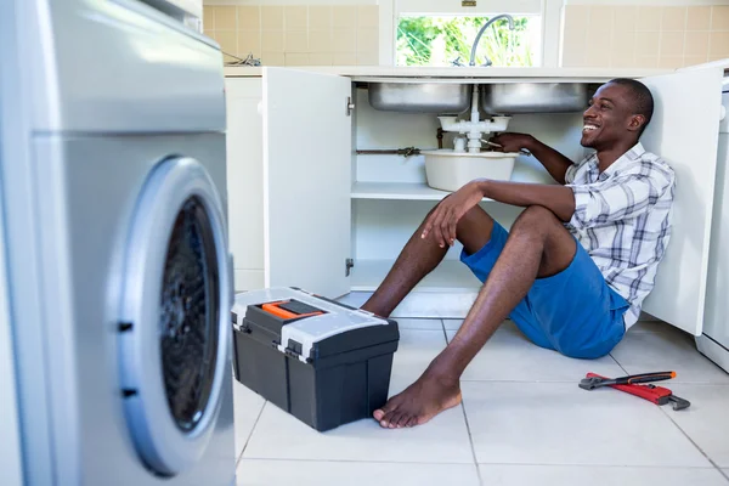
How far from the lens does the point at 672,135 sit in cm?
190

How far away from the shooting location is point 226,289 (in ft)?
3.23

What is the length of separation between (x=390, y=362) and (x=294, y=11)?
2.06 m

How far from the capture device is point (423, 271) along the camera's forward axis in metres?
2.03

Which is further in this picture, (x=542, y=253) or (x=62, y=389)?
(x=542, y=253)

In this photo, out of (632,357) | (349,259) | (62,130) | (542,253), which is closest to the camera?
(62,130)

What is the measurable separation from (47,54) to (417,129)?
7.59 feet

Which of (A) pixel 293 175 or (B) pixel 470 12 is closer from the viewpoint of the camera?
(A) pixel 293 175

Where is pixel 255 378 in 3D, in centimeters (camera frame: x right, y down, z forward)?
(-27, 34, 174)

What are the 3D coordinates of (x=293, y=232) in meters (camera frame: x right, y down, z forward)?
(-0.21, -0.03, 2.10)

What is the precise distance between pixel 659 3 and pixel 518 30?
0.61 meters

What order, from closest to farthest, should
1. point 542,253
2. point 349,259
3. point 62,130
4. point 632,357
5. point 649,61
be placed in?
point 62,130 → point 542,253 → point 632,357 → point 349,259 → point 649,61

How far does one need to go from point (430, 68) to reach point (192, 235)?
159 cm

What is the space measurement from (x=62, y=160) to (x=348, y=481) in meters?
0.92

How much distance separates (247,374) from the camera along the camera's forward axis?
5.82 ft

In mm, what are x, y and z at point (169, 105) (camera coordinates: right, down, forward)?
(-221, -156, 794)

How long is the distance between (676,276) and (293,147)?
1.13m

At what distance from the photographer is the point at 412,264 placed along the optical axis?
202 centimetres

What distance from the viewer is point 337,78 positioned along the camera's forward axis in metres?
2.24

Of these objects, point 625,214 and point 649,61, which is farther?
point 649,61

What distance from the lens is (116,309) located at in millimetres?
661

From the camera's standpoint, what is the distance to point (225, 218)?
1.01 m

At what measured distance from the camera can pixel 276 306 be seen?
1.67 meters
